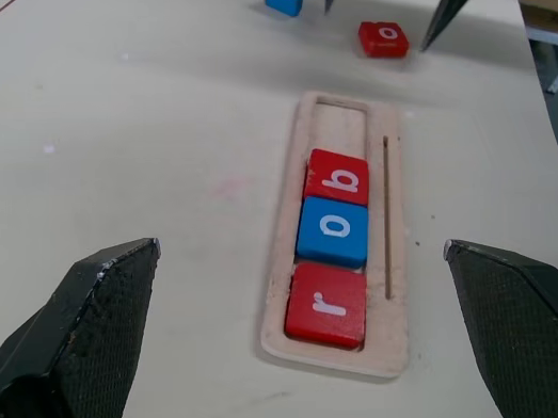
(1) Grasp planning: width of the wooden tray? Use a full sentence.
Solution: The width of the wooden tray is 2.2 inches.
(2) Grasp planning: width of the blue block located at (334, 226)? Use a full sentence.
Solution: The width of the blue block located at (334, 226) is 1.1 inches.
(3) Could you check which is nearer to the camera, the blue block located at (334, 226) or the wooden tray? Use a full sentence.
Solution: Of the wooden tray and the blue block located at (334, 226), the one nearer the lens is the blue block.
